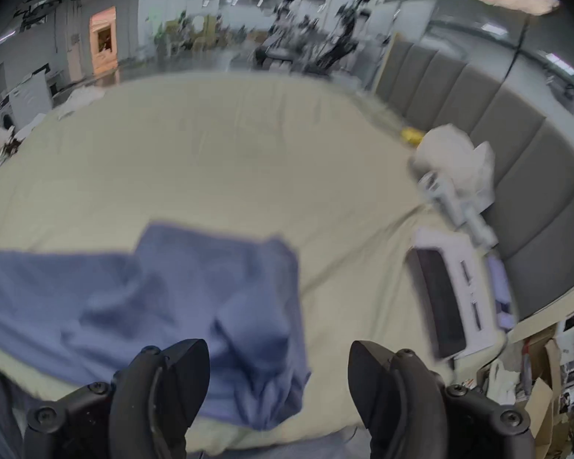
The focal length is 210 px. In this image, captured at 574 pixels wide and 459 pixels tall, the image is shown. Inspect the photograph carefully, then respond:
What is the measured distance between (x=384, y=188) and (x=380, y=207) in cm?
6.2

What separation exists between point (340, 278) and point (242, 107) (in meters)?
0.46

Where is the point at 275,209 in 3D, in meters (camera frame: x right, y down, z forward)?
(-0.014, -0.027, 0.274)

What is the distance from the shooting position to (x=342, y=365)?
0.17m

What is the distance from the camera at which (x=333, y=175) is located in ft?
1.14

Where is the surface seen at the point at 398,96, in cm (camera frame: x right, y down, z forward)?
(46.1, -56.6, 68.5)

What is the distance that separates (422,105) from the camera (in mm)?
569

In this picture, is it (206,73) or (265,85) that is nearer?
(265,85)

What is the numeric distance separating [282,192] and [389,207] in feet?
0.60

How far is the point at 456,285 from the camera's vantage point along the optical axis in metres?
0.25

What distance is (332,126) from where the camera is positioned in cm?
47.9

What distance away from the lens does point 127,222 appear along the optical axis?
215 millimetres

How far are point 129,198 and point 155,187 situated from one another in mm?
43

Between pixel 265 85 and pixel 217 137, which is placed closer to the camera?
pixel 217 137

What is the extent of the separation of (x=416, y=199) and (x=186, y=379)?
17.64 inches

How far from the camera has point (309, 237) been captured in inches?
10.09

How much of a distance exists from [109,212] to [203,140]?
21.0 centimetres

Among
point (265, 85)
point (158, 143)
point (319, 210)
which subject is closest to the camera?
point (319, 210)

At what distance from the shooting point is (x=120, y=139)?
326 millimetres

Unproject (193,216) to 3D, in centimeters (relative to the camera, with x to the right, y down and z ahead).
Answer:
(-11.4, -1.8, 24.1)

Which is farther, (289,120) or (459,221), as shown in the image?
(289,120)

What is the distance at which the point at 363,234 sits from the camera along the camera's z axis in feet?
0.91

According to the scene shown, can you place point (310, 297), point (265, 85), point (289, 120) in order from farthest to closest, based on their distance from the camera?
1. point (265, 85)
2. point (289, 120)
3. point (310, 297)
